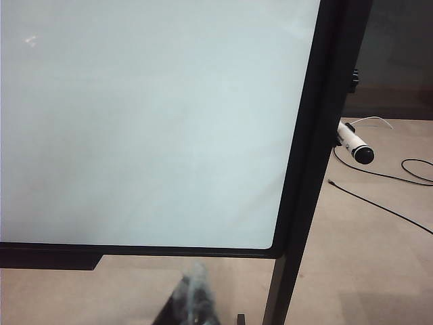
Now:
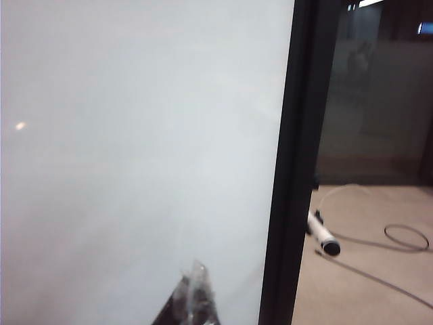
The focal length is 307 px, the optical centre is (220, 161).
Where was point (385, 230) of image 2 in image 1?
[403, 164]
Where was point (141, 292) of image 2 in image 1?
[157, 199]
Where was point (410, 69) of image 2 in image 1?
out of view
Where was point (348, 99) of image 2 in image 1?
[380, 22]
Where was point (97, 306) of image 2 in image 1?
[113, 211]
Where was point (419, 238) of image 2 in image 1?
out of view
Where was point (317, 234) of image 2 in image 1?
[348, 142]
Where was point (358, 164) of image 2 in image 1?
[383, 96]
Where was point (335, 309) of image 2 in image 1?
[344, 235]
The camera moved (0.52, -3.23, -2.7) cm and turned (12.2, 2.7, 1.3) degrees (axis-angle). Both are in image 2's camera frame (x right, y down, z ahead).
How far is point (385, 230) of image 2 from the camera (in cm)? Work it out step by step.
Same point in image 1: (403, 164)
Lens distortion: small
Without the rotation = (403, 164) rotated by (-12.2, -2.7, -1.3) degrees = (389, 226)
Parallax in x = 389 - 385 = 4 px, too small to triangulate
Estimated depth ≈ 202.1 cm
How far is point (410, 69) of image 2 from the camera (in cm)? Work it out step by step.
Same point in image 1: out of view, so can't triangulate
Estimated depth ≈ 231.9 cm
